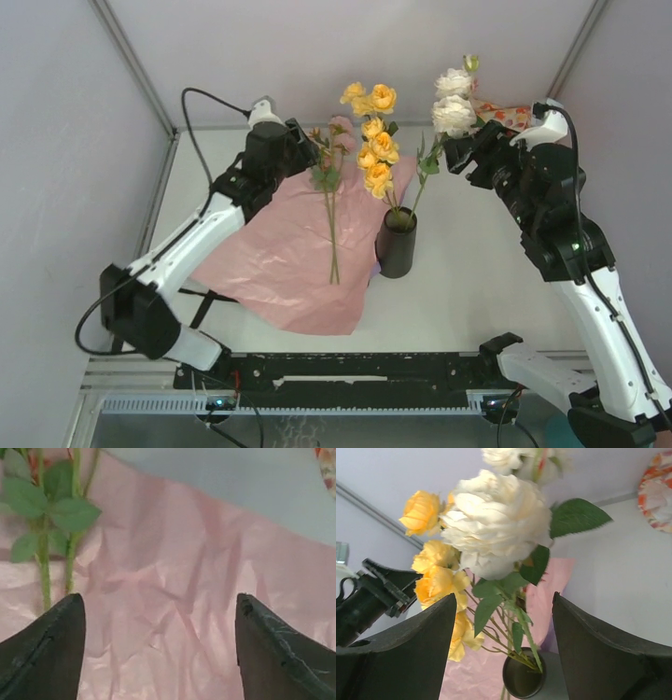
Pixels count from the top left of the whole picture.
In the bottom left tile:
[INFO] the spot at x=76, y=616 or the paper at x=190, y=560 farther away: paper at x=190, y=560
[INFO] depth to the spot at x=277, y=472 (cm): 57.1
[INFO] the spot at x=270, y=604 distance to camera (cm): 35.7
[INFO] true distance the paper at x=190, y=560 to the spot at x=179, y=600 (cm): 3.6
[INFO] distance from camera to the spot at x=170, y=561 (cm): 39.4
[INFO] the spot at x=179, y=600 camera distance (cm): 39.0
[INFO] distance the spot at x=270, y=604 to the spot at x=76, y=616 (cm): 24.8
